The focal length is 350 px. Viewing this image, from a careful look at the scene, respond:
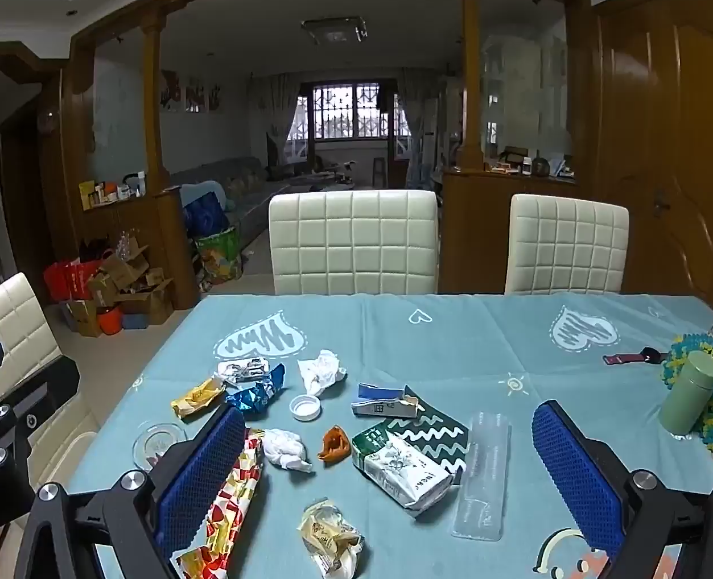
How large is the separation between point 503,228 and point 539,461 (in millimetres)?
1899

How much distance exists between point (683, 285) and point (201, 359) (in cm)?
176.8

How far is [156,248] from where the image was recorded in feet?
7.140

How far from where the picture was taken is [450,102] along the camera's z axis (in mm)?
4398

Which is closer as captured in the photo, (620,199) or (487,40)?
(620,199)

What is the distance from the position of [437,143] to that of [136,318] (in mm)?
4730

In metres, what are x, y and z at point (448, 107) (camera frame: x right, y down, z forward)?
(1.268, -2.679, 4.495)

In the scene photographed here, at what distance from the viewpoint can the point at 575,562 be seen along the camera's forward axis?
20.8 centimetres

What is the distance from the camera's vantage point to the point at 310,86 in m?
5.203

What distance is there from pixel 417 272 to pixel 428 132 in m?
5.197

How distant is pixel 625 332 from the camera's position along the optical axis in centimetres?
55.2

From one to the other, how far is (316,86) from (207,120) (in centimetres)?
207.3

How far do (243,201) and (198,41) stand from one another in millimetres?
2107

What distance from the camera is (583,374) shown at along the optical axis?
46.0 centimetres

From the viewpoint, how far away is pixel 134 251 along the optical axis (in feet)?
6.768

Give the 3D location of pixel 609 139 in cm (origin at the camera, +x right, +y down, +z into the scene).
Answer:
(143.4, -91.1, 151.2)

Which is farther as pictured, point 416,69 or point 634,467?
point 416,69

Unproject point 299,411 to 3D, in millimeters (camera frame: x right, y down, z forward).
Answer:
(-78, 159, 440)

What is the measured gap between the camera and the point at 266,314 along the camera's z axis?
0.690 meters

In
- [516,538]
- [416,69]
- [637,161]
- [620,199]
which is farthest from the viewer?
[416,69]

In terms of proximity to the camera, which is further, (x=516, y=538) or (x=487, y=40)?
(x=487, y=40)

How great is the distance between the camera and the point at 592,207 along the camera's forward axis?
78.0 cm

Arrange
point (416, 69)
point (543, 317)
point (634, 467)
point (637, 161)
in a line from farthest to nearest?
1. point (416, 69)
2. point (637, 161)
3. point (543, 317)
4. point (634, 467)
